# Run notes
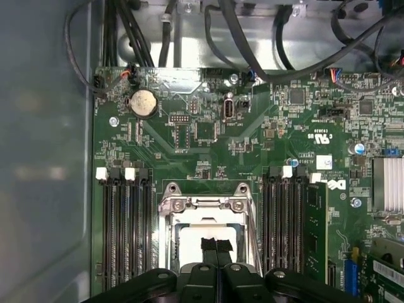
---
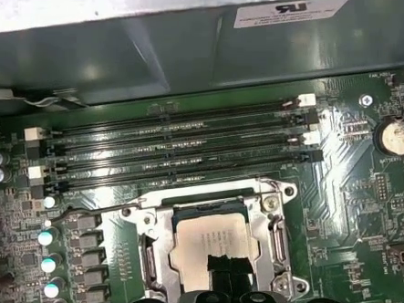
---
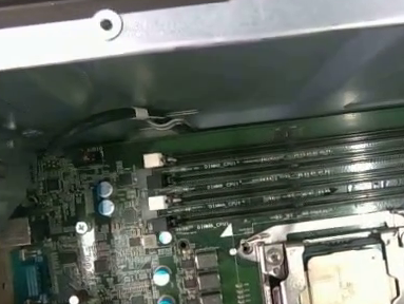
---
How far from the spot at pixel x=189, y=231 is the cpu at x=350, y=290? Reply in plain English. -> Roughly 8.7 cm in a straight line.
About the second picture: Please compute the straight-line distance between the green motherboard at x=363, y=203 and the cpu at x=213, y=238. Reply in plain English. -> Best guess: 9.1 cm.
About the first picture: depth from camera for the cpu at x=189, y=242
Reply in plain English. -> 18.9 cm from the camera.
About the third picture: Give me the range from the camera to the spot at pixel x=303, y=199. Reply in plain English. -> The depth is 21.6 cm.
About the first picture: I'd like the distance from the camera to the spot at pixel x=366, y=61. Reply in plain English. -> Somewhere near 21.9 cm.
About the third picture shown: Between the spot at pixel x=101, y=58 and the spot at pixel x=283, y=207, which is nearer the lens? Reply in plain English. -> That would be the spot at pixel x=101, y=58.
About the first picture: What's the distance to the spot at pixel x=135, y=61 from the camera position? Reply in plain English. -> 21.4 cm, roughly.
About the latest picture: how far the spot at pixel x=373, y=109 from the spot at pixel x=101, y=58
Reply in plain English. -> Close to 18.4 cm.
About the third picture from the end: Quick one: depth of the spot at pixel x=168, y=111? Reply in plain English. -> The depth is 19.9 cm.
